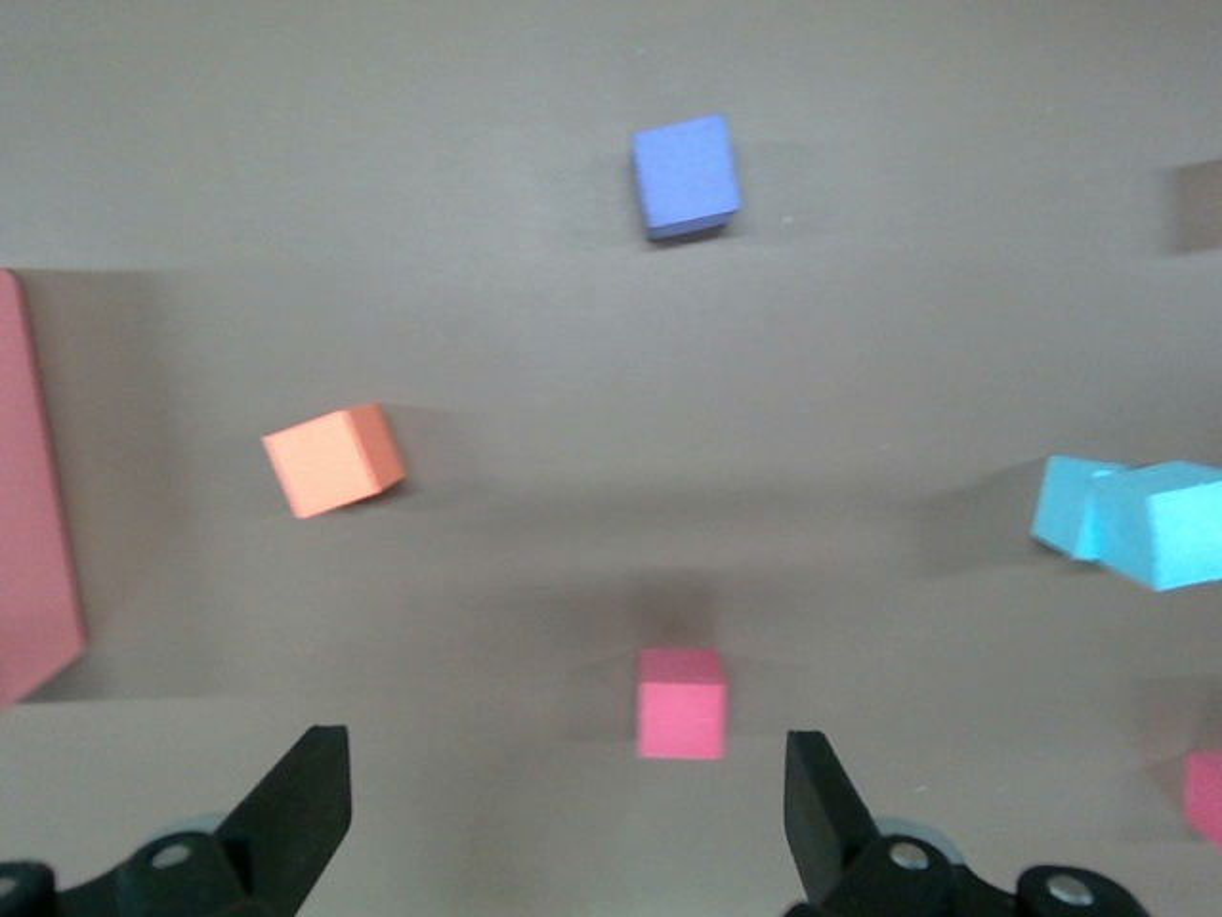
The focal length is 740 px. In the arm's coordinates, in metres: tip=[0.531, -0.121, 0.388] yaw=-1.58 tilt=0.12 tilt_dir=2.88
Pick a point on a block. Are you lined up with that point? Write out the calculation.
Block: pixel (684, 161)
Going straight down, the gripper lands at: (619, 441)
Error right in the image ≈ 0.044 m
Error up in the image ≈ 0.184 m
Image right, in the arm's axes = (cos(yaw), sin(yaw)) = (cos(-1.58), sin(-1.58)) = (-0.009, -1.000)
Image up, in the arm's axes = (-sin(yaw), cos(yaw)) = (1.000, -0.009)
Move = error right * image right + error up * image up = 0.044 * (-0.009, -1.000) + 0.184 * (1.000, -0.009) = (0.184, -0.046) m
Goal = tip + move = (0.531, -0.121) + (0.184, -0.046) = (0.715, -0.167) m
Distance to move = sqrt(0.184^2 + (-0.046)^2) = 0.190 m
Lined up (within 0.02 m)? 0.190 >= 0.02, so no
